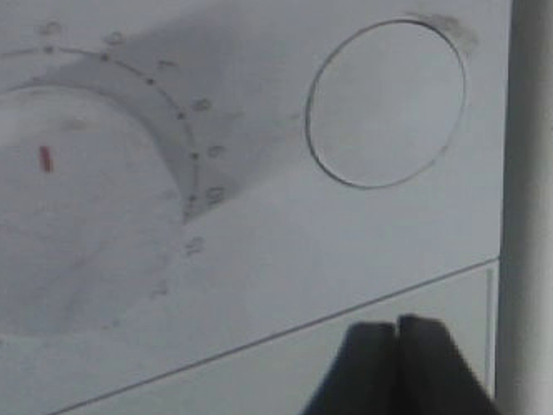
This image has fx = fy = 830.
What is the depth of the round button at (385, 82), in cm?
17.3
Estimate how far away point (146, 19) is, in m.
0.135
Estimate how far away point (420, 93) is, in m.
0.166
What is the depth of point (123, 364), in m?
0.160
